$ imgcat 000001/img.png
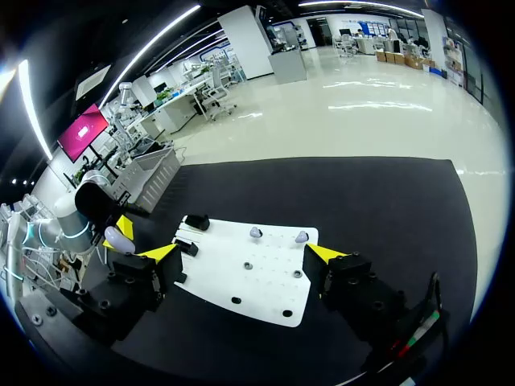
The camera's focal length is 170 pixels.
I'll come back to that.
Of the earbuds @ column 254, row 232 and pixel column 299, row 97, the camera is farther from pixel column 299, row 97.
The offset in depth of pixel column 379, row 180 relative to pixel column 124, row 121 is -2.1 m.
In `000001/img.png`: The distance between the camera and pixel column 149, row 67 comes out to 4.5 m.
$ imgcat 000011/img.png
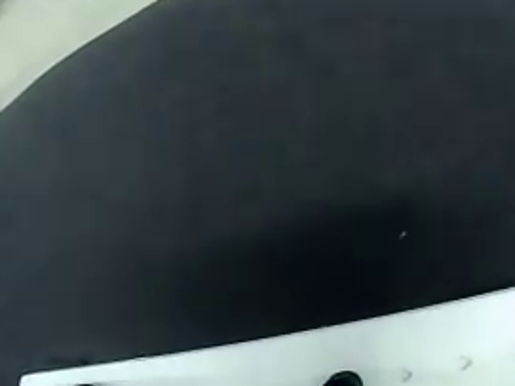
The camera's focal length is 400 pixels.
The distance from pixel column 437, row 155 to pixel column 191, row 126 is 0.1 m.
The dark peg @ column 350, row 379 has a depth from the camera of 0.1 m.
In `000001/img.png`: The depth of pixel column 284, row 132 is 1.9 m.
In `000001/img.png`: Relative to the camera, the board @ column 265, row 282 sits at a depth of 0.2 m.
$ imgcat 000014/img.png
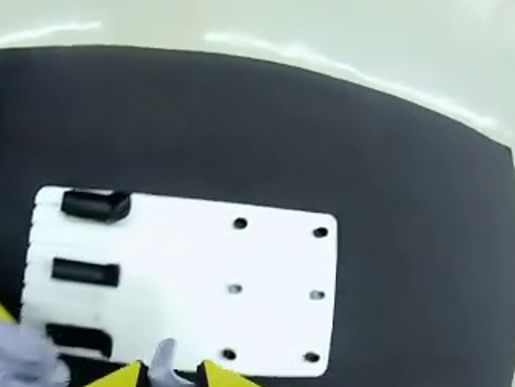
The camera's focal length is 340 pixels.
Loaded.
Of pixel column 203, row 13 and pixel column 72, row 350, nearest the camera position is pixel column 72, row 350.
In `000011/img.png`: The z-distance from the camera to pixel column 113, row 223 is 0.2 m.
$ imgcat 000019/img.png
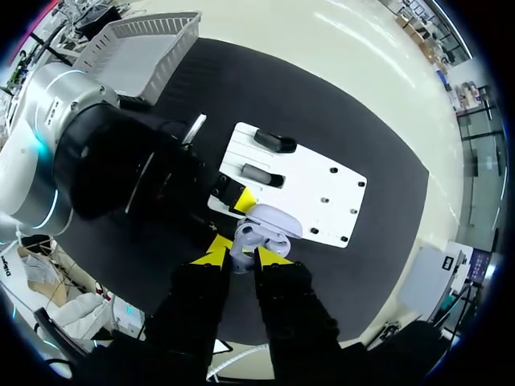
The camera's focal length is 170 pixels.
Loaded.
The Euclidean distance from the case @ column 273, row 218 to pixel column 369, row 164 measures 0.3 m.
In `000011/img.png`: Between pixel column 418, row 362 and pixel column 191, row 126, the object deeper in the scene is pixel column 191, row 126.
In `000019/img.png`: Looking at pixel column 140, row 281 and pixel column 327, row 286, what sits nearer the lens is pixel column 140, row 281.
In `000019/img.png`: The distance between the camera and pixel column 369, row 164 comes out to 0.3 m.
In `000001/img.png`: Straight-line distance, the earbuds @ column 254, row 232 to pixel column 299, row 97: 2.9 m.
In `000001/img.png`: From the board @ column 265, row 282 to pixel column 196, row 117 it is 4.3 m.
